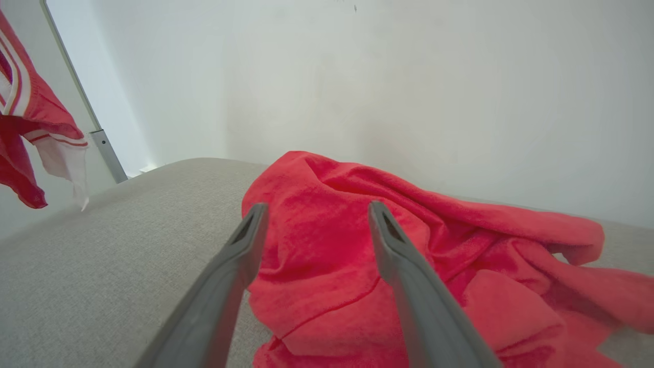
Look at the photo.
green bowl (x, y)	not visible
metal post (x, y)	[105, 147]
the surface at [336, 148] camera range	55.9 cm
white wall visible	yes
